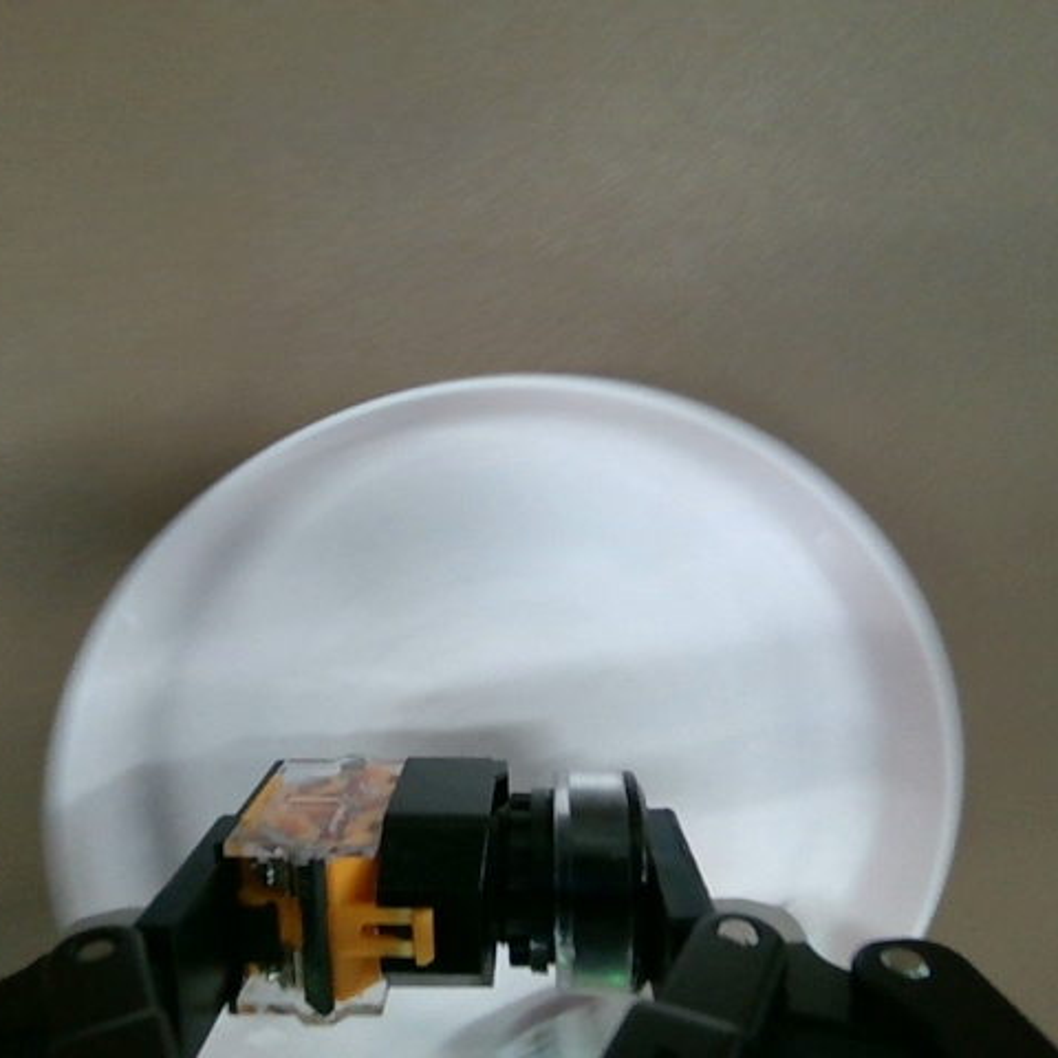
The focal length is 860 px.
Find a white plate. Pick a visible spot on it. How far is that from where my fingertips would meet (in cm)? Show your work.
Where the fingertips would meet: pixel (444, 843), depth ≈ 16.4 cm
White plate: pixel (536, 571), depth ≈ 17.7 cm
Forward = object depth - fingertip depth = 17.7 - 16.4 = 1.3 cm
Right of the fingertips ≈ 1.8 cm
Down from the fingertips ≈ -5.2 cm
Straight-line distance = √(forward² + right² + down²) = √(1.3² + 1.8² + (-5.2)²) = 5.7 cm
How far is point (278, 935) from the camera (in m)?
0.126
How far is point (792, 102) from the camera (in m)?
0.167
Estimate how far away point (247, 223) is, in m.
0.165
